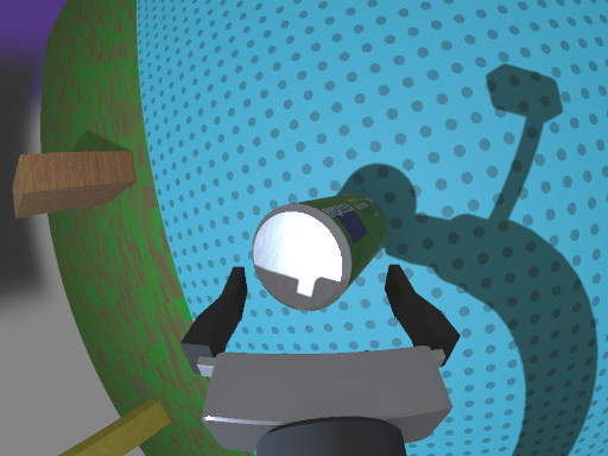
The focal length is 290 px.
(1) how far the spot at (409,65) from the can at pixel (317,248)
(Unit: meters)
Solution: I get 0.194 m.
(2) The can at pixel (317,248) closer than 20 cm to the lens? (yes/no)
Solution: Yes.
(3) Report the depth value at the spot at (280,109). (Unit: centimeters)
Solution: Maybe 28.5 cm.
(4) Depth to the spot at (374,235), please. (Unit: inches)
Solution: Approximately 8.1 in.
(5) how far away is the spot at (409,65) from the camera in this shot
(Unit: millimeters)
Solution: 221 mm, roughly.
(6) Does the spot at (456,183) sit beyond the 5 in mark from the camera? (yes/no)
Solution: Yes.
